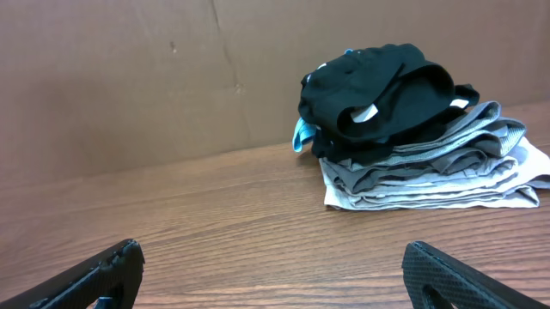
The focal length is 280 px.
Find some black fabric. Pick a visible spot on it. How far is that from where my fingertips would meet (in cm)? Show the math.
Where the fingertips would meet: at (271, 255), depth: about 9.5 cm
Black fabric: at (384, 76), depth: about 35.6 cm
Ahead = object depth - fingertip depth = 35.6 - 9.5 = 26.1 cm
Right of the fingertips: about 14.4 cm
Down from the fingertips: about -13.3 cm
Straight-line distance = sqrt(ahead^2 + right^2 + down^2) = sqrt(26.1^2 + 14.4^2 + (-13.3)^2) = 32.6 cm
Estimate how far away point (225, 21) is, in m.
0.533
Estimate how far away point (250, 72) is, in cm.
57.8
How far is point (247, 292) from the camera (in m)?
0.302
